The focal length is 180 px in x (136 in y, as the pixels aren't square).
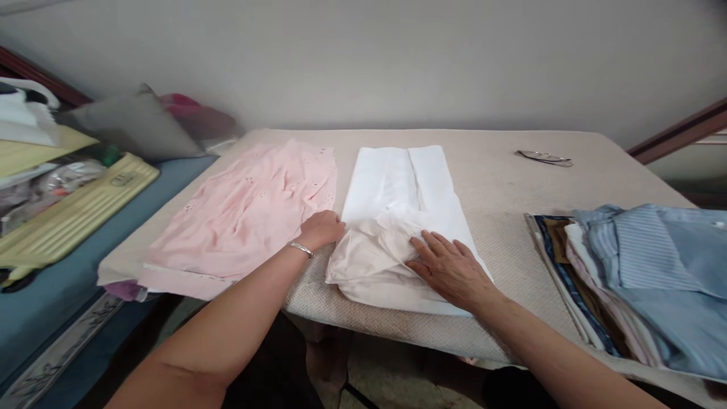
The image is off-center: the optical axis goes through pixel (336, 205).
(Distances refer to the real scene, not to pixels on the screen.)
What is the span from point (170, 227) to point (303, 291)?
399mm

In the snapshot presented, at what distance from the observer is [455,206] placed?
0.421m

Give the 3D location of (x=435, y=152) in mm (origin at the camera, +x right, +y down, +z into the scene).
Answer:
(308, -220, 561)

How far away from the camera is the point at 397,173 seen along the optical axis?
52.5 centimetres

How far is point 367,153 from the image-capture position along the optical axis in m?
0.601

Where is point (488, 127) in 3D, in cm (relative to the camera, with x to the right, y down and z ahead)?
(54.8, -37.5, 65.2)

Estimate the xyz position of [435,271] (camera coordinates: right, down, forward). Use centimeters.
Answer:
(16.6, 15.0, 30.5)

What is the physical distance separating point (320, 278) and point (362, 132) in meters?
0.659

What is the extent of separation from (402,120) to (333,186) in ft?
1.607

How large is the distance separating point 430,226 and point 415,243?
74 millimetres

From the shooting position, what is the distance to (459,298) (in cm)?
27.4

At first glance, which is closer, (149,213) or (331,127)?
(149,213)

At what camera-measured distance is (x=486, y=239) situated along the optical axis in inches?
15.06

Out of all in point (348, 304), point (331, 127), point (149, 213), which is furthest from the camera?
point (331, 127)

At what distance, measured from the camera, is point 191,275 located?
14.54 inches

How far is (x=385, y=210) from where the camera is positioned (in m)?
0.403

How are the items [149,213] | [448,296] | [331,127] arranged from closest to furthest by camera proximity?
[448,296] → [149,213] → [331,127]

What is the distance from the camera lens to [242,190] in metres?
0.497

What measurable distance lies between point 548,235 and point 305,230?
46.9 centimetres

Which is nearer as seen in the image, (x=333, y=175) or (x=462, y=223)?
(x=462, y=223)

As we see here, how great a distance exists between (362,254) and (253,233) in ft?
0.855

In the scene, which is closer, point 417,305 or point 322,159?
point 417,305

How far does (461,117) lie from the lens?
2.148 feet
